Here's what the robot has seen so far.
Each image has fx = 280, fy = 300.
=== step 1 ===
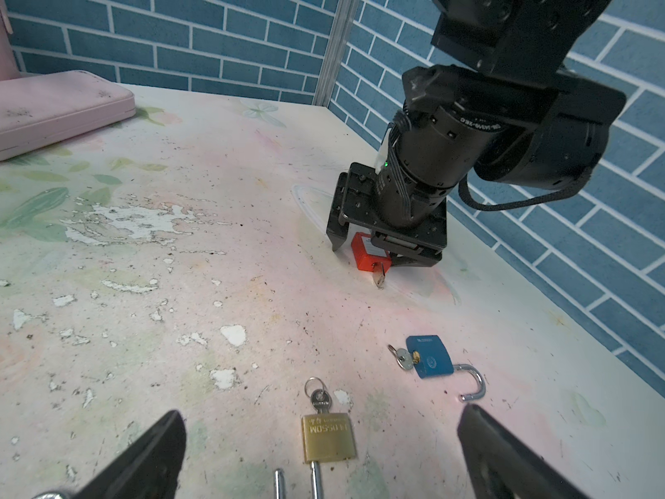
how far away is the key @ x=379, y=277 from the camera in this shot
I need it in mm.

The camera is 330mm from the key @ x=379, y=277.

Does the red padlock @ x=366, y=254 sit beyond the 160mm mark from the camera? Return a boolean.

True

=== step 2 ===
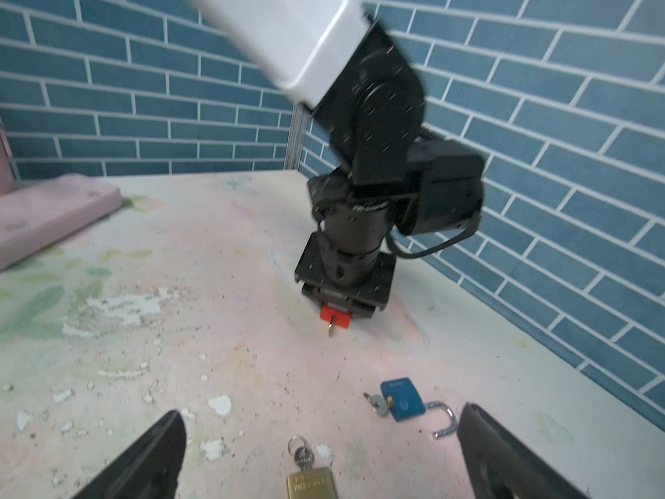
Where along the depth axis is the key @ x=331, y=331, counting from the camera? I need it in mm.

It's roughly 360mm from the lens.

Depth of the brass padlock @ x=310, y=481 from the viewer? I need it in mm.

214mm.

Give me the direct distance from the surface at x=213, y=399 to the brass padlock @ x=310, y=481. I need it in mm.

~108mm

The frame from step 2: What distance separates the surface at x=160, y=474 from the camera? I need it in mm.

Estimated at 74mm.

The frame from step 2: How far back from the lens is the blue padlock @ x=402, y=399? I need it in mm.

Around 293mm.

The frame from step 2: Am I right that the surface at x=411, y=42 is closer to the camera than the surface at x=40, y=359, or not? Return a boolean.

False

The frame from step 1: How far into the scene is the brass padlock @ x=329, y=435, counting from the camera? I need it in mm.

It's about 193mm away.

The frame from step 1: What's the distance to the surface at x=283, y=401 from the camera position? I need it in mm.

The depth is 207mm.

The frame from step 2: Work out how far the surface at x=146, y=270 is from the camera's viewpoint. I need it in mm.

That's 352mm.

